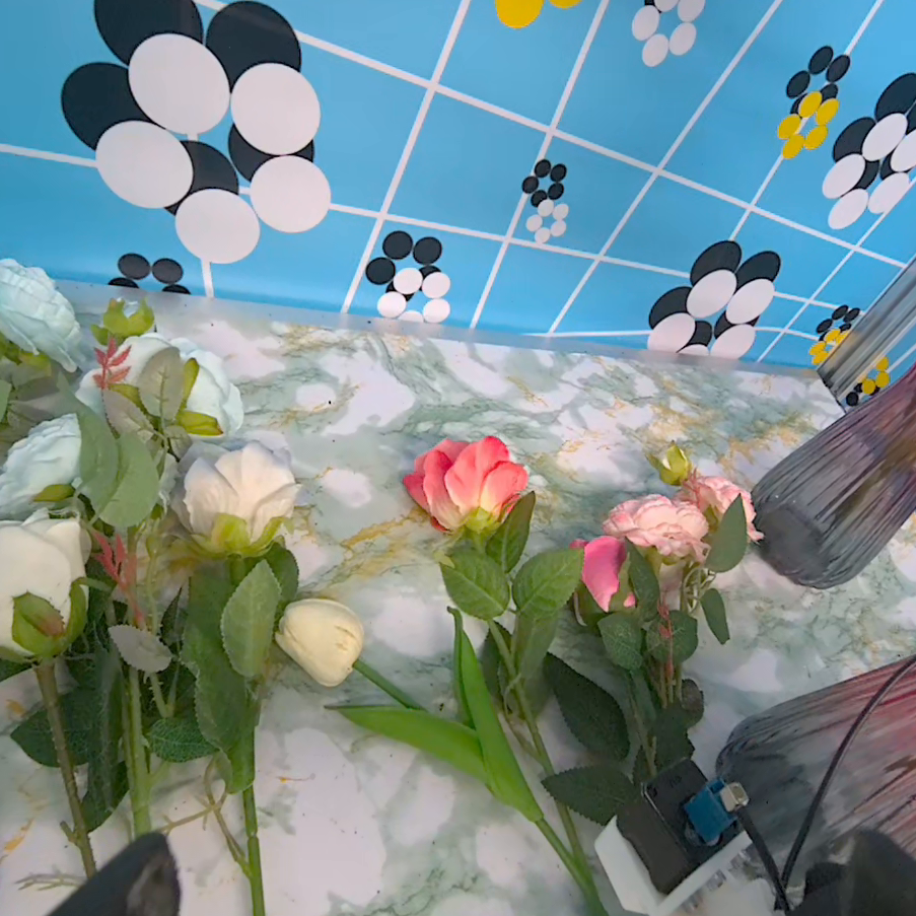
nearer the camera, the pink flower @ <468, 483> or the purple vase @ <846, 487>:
the pink flower
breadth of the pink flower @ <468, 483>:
2.5 inches
